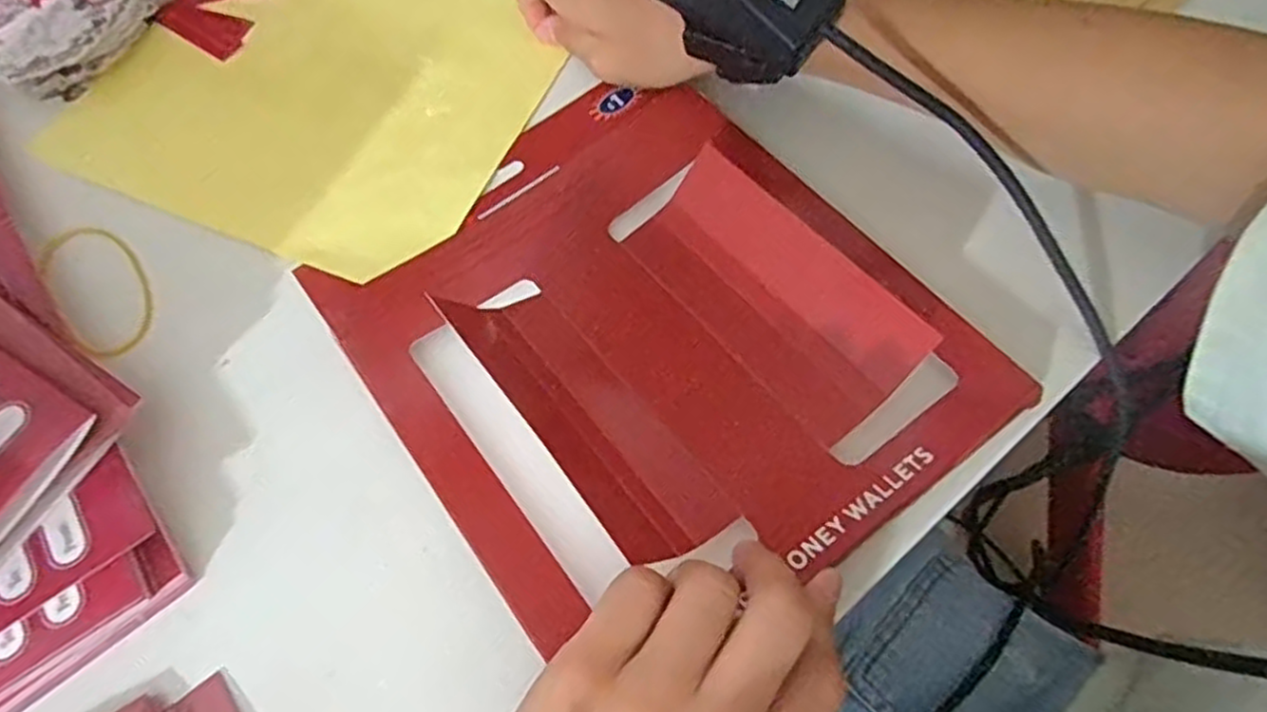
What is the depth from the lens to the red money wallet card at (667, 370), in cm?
28.4
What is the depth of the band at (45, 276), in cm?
32.5
